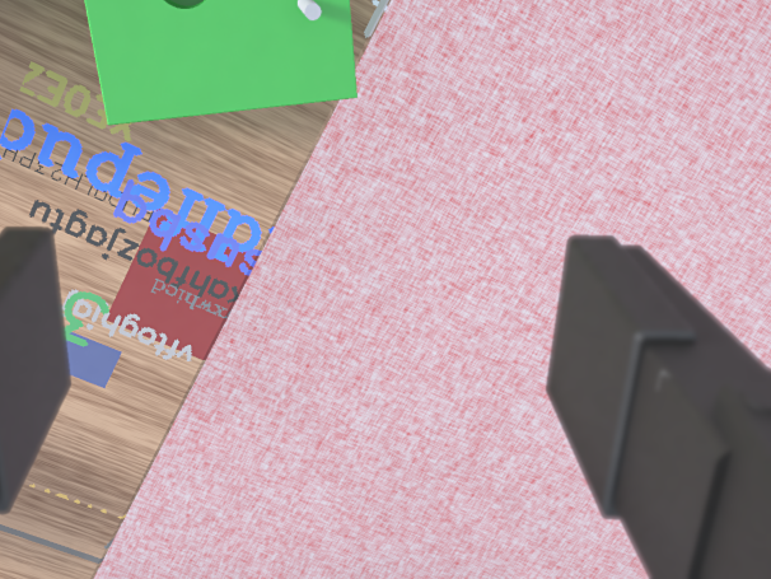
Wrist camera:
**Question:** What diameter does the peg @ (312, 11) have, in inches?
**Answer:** 0.2

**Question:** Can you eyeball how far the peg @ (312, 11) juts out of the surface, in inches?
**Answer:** 1.7

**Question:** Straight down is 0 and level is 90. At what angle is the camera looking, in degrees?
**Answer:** 24

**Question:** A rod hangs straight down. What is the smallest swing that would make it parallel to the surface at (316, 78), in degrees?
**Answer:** 90

